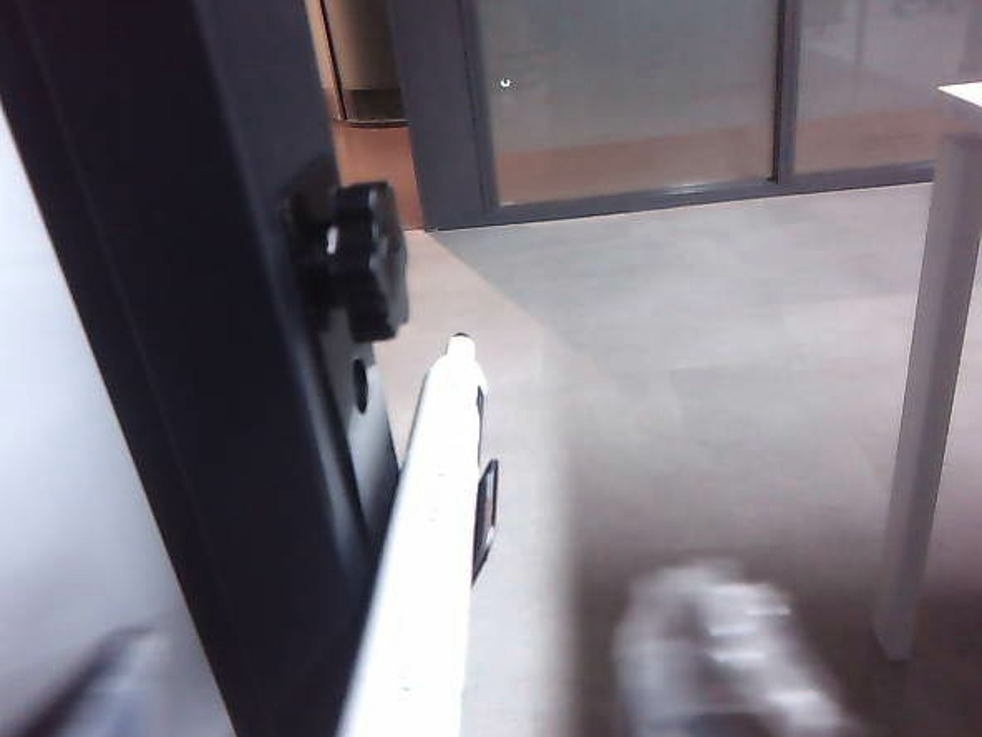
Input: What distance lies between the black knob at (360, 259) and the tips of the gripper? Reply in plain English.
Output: Approximately 4.9 cm.
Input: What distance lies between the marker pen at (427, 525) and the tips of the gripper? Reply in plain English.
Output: Approximately 2.8 cm.
